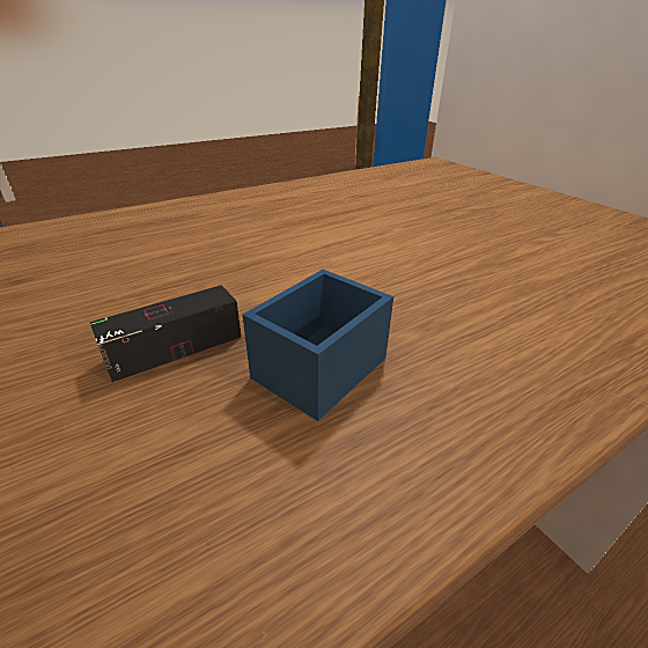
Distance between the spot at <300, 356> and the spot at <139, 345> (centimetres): 12.6
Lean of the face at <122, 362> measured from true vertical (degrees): 0
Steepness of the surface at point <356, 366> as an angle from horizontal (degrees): 90
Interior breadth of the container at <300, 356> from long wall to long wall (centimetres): 5.4
